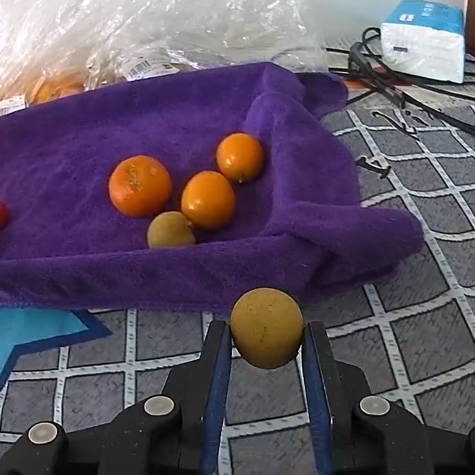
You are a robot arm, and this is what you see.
Question: Suppose scene points in front of the lens get negative z values. Which object's z is the minimum of the two, the small yellow-green fruit at <267, 321> or the oval orange fruit at <208, 195>?
Answer: the oval orange fruit

Question: If the image is covered over from the top downward, is the oval orange fruit at <208, 195> hidden before the small yellow-green fruit at <267, 321>?
Answer: yes

